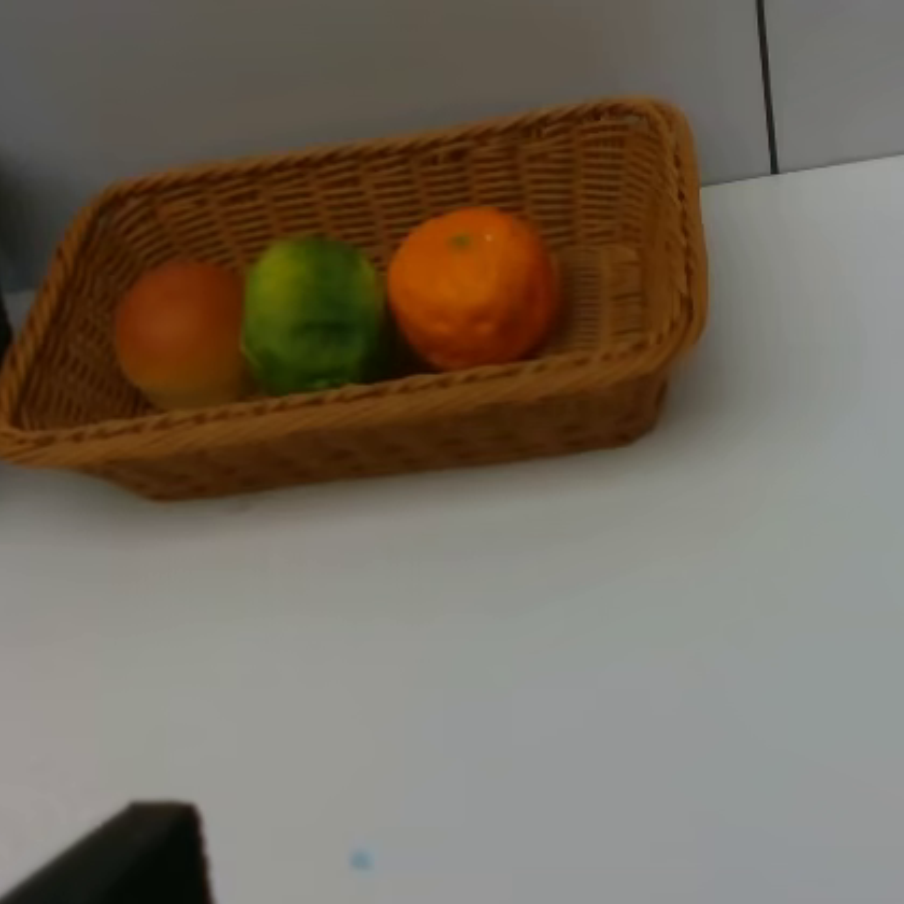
How far ahead of the fingertips, in the direction they point, is the tan basket located at (371, 433)?
Answer: 0.390 m
How much lateral travel brings the tool tip in line with the tan basket located at (371, 433)?
Answer: 0.112 m left
